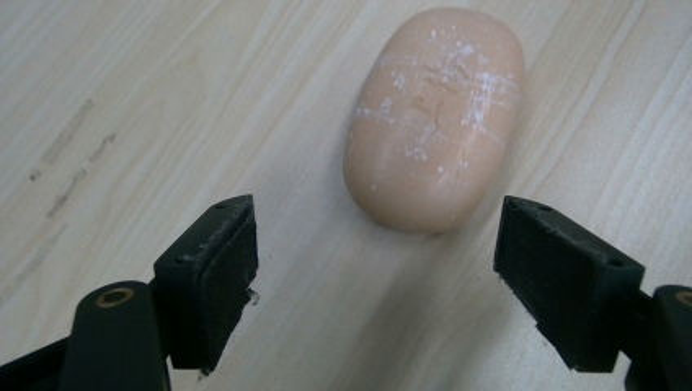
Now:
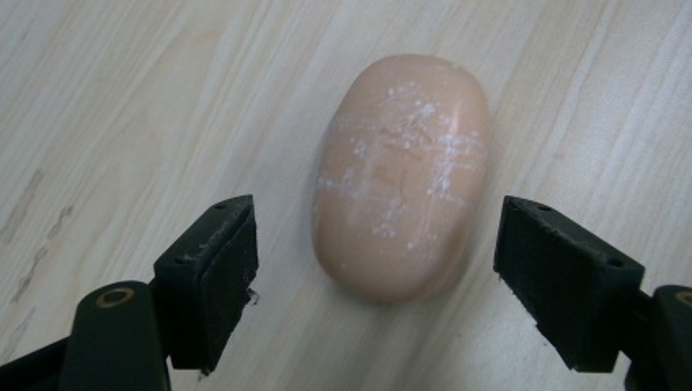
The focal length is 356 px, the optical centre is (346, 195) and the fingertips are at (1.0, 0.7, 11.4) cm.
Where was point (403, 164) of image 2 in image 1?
[440, 95]
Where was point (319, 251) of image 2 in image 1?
[349, 177]
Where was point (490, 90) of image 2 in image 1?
[526, 51]
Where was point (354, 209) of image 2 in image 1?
[390, 133]
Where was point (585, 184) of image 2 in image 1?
[614, 144]
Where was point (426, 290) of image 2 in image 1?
[452, 220]
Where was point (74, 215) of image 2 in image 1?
[116, 142]
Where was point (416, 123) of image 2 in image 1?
[456, 60]
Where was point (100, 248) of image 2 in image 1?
[136, 173]
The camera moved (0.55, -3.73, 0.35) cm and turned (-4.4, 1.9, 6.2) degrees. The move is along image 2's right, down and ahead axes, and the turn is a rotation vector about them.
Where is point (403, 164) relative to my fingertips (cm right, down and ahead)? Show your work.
Same point in image 1: (440, 95)
Lens distortion: small
Without the rotation = (440, 95) rotated by (4.4, -1.9, -6.2) degrees = (417, 57)
Shift in y = 57 - 164 = -107 px
Pixels from centre = 57 - 195 = -138 px
Depth = (focal length · move down - pixels from centre · move ahead) / shift = (356 · (-3.73) - (-138) · 0.35) / (-107) = (-1327.88 - (-48.3)) / (-107) = -1279.58 / (-107) = 12.0 cm
Right of the camera = (x - centre x) · depth / focal length = (403 - 346) · 12.0 / 356 = 1.9 cm
Down from the camera = (y - centre y) · depth / focal length = (164 - 195) · 12.0 / 356 = -1.0 cm
Offset = (right, down, depth) - fingertips = (1.9, -1.0, 12.0) - (1.0, 0.7, 11.4) = (0.9, -1.7, 0.6) cm
Between the fingers? maybe
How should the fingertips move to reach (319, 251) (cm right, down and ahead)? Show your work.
Same point in image 1: (349, 177)
Lens distortion: small
Without the rotation = (349, 177) rotated by (4.4, -1.9, -6.2) degrees = (334, 150)
Shift in y = 150 - 251 = -101 px
Pixels from centre = 150 - 195 = -45 px
Depth = (focal length · move down - pixels from centre · move ahead) / shift = (356 · (-3.73) - (-45) · 0.35) / (-101) = (-1327.88 - (-15.75)) / (-101) = -1312.13 / (-101) = 13.0 cm
Right of the camera = (x - centre x) · depth / focal length = (319 - 346) · 13.0 / 356 = -1.0 cm
Down from the camera = (y - centre y) · depth / focal length = (251 - 195) · 13.0 / 356 = 2.0 cm
Offset = (right, down, depth) - fingertips = (-1.0, 2.0, 13.0) - (1.0, 0.7, 11.4) = (-2.0, 1.3, 1.6) cm
Between the fingers? maybe
